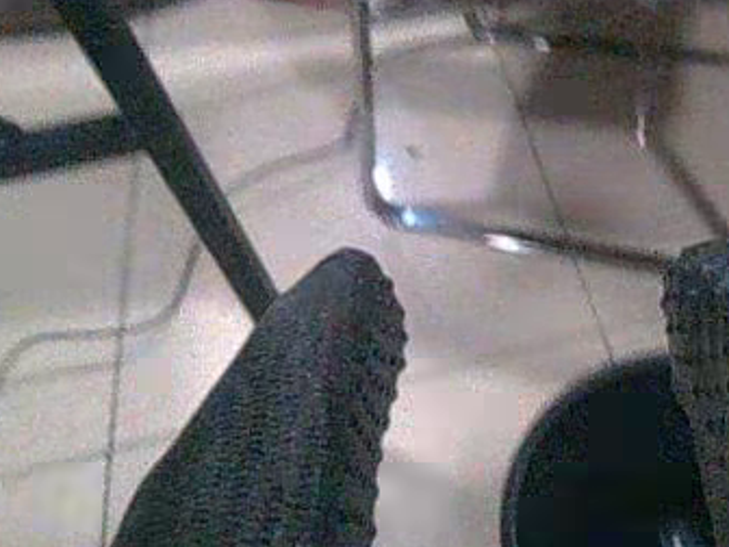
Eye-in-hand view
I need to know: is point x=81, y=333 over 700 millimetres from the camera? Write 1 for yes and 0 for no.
1
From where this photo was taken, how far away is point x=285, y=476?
6.6 centimetres.
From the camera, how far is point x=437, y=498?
86.1 centimetres.
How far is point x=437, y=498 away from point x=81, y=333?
47.8 centimetres.
